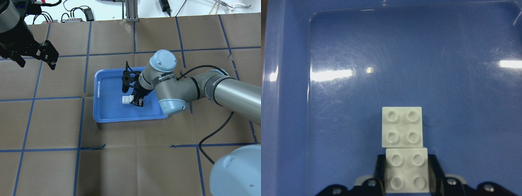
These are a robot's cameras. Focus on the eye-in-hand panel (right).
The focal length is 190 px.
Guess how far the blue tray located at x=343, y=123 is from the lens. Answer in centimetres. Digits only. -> 16.7
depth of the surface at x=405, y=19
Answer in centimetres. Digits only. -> 19.0
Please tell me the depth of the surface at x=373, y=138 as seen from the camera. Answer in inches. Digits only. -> 6.5
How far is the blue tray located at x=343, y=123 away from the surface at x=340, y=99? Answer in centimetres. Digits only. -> 2.2
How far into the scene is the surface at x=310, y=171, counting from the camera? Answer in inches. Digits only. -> 6.2
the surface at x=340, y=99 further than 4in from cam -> yes
